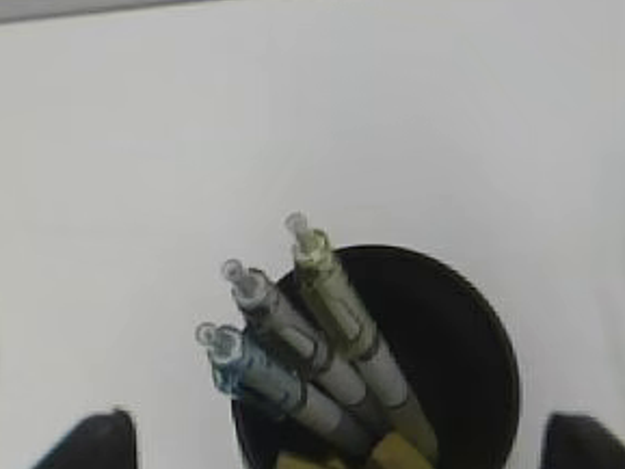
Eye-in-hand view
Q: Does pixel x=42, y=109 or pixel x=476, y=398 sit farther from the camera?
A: pixel x=42, y=109
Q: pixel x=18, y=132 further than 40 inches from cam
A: No.
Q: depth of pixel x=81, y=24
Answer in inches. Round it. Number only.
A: 17
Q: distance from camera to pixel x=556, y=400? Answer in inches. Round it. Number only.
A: 16
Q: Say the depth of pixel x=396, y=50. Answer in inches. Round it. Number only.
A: 17
